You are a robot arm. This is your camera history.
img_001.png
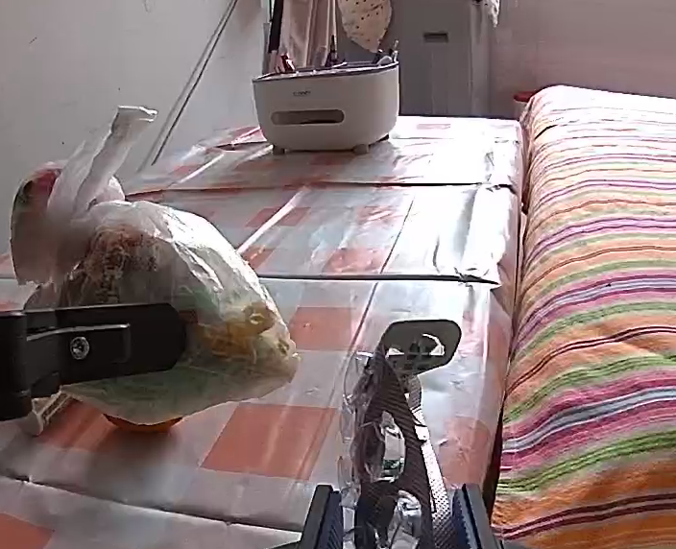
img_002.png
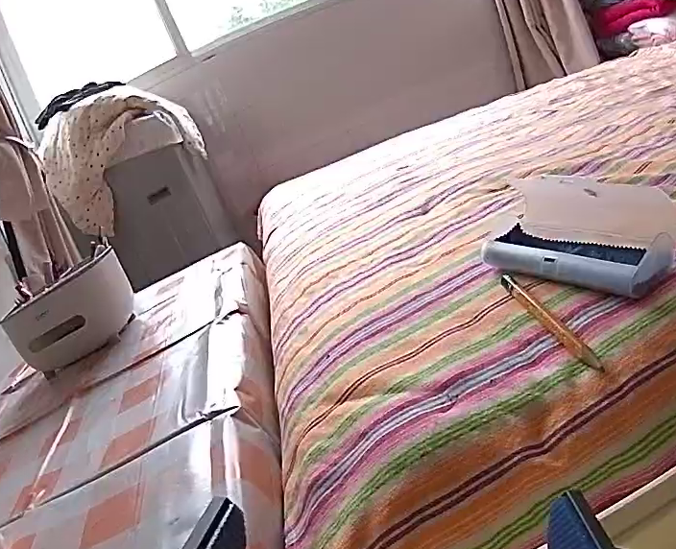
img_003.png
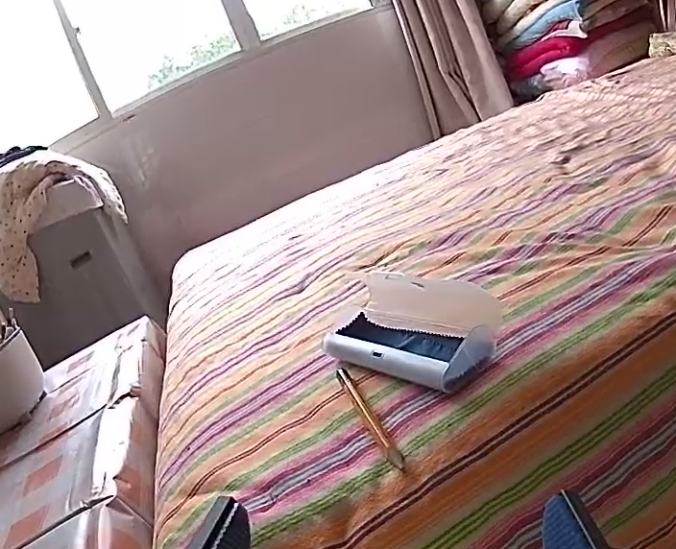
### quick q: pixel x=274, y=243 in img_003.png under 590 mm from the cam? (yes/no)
no

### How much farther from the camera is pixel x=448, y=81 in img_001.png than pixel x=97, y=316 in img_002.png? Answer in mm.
1251 mm

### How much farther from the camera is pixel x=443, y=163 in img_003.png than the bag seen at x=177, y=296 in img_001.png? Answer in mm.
1044 mm

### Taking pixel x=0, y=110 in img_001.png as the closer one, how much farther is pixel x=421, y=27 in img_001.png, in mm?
1181 mm

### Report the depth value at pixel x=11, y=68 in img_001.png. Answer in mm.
829 mm

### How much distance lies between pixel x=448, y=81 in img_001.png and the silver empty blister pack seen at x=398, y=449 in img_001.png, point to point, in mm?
2117 mm

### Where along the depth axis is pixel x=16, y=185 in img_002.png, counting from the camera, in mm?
1554 mm

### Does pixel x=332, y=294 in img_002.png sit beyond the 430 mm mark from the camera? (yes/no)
yes

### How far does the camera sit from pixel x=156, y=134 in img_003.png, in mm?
2638 mm

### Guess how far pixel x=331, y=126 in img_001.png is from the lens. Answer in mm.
813 mm

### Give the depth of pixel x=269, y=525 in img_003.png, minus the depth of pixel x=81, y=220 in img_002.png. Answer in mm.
-1700 mm

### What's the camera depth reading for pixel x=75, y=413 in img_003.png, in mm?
719 mm

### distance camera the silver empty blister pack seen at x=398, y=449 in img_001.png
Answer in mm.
122 mm

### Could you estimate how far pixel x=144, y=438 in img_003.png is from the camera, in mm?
613 mm

